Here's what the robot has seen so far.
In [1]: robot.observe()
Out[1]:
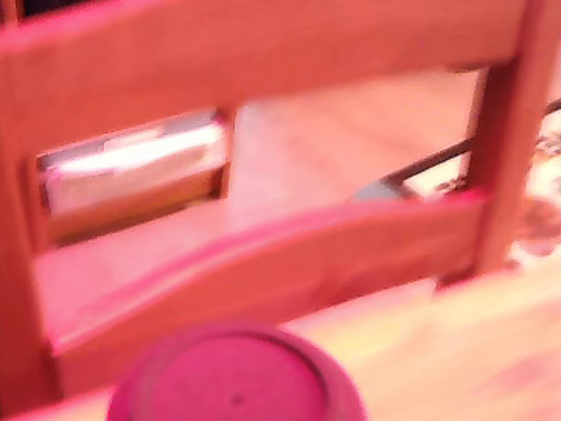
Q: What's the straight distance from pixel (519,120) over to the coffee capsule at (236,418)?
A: About 15.0 inches.
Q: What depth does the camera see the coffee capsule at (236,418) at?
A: About 3.3 inches.
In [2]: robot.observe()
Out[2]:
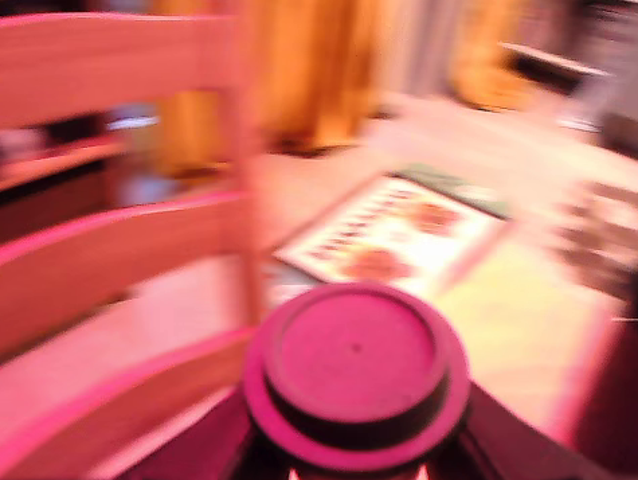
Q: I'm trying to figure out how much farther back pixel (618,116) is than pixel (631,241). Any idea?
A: About 17.0 inches.
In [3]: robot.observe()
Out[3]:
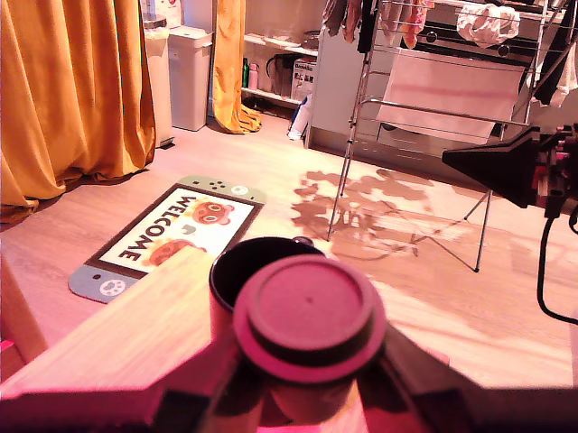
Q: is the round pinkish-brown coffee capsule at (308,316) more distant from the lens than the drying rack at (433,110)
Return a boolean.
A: False
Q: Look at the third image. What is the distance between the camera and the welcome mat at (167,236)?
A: About 64.3 inches.
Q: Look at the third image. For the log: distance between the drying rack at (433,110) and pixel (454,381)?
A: About 64.2 inches.
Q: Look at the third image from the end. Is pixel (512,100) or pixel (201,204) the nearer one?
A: Pixel (512,100).
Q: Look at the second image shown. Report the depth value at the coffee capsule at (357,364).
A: About 3.7 inches.
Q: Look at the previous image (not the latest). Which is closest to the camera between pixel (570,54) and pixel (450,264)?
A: Pixel (450,264).
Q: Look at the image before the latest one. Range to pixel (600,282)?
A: About 65.1 inches.
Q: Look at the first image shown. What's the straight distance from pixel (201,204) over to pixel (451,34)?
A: About 42.6 inches.
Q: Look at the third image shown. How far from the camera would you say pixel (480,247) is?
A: About 67.8 inches.
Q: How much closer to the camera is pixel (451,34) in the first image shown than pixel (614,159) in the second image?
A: 75.0 inches.
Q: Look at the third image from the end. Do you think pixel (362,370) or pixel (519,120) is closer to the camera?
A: Pixel (362,370).
